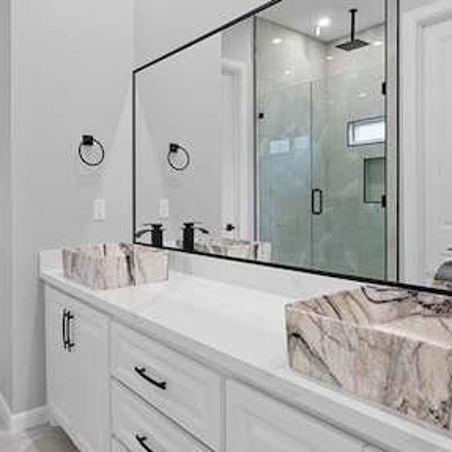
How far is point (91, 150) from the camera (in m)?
2.587
